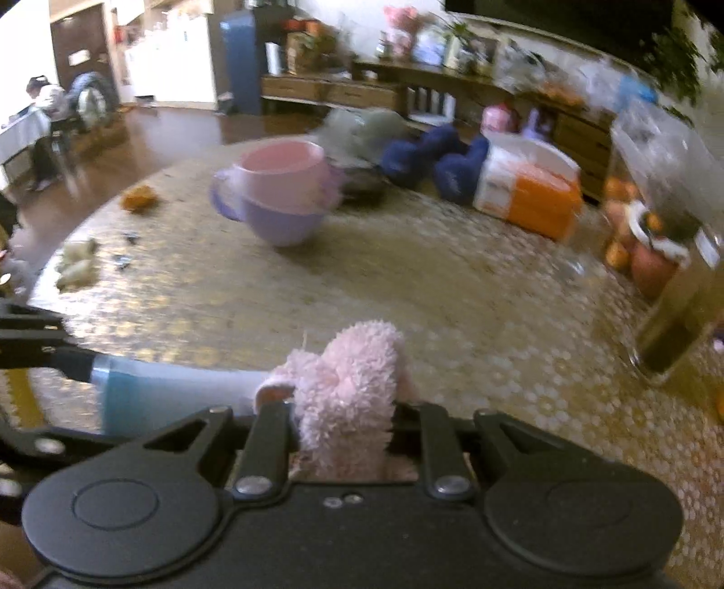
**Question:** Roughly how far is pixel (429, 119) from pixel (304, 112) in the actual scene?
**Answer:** I'd say 95.5 centimeters.

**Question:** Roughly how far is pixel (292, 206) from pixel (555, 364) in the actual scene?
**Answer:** I'd say 26.9 centimeters.

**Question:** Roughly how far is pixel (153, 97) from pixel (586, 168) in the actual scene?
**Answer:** I'd say 444.9 centimeters.

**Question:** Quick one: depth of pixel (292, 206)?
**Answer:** About 28.7 centimeters from the camera.

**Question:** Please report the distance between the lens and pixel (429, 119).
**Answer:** Pixel (429, 119) sits about 157.3 centimeters away.

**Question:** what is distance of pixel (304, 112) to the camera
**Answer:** It's roughly 204.8 centimeters from the lens.

